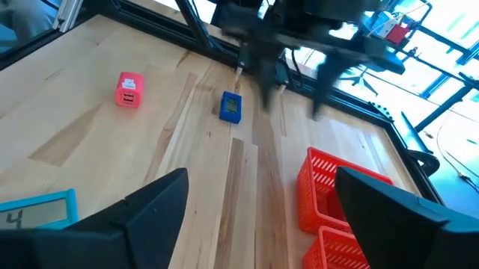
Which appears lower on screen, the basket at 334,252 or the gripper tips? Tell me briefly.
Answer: In the photo, the basket at 334,252 appears lower than the gripper tips.
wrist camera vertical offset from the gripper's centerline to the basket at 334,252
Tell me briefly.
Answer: A correction of 0.177 m down.
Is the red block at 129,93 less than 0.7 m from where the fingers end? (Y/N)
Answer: Y
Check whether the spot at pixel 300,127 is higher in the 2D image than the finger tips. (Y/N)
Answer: Y.
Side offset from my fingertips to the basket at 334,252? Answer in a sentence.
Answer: I'd say 0.098 m right.
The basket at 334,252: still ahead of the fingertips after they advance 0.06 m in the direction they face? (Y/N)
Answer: Y
